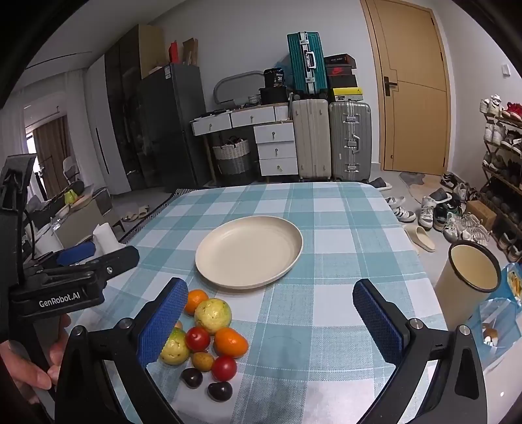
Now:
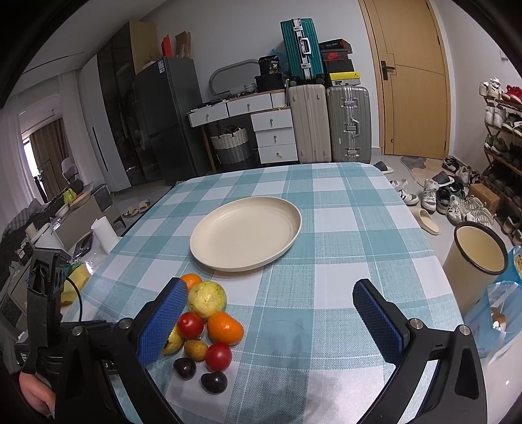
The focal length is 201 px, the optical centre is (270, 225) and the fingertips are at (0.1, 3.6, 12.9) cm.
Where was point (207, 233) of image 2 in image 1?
[211, 250]
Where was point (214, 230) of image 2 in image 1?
[218, 247]
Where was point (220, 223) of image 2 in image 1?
[224, 241]
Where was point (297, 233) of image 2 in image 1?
[298, 254]
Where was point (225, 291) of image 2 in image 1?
[230, 309]
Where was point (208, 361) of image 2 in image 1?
[215, 372]
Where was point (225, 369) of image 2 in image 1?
[230, 379]
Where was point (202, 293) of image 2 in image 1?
[209, 310]
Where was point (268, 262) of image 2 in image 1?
[270, 282]
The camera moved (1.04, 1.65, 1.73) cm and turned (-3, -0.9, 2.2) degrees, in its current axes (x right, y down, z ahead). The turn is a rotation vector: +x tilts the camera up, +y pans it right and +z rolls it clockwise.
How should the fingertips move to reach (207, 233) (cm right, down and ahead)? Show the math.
In image 1: (211, 250)
Lens distortion: small
Without the rotation = (211, 250) rotated by (3, 0.9, -2.2) degrees = (216, 241)
Shift in x = 216 - 207 = 9 px, too small to triangulate
Depth ~ 35.4 cm
Right of the camera ~ -11.5 cm
Down from the camera ~ 1.5 cm
From the fingertips = (right, down, depth) - fingertips = (-11.5, 1.5, 35.4) - (0.1, 3.6, 12.9) = (-11.6, -2.1, 22.5) cm
Would the fingertips close on that exact spot? no
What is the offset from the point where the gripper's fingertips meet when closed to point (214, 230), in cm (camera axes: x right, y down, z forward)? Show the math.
In image 1: (218, 247)
Lens distortion: small
Without the rotation = (218, 247) rotated by (3, 0.9, -2.2) degrees = (222, 238)
Shift in x = 222 - 214 = 8 px, too small to triangulate
Depth ~ 36.1 cm
Right of the camera ~ -10.3 cm
Down from the camera ~ 0.9 cm
From the fingertips = (right, down, depth) - fingertips = (-10.3, 0.9, 36.1) - (0.1, 3.6, 12.9) = (-10.4, -2.7, 23.2) cm
Would the fingertips close on that exact spot? no
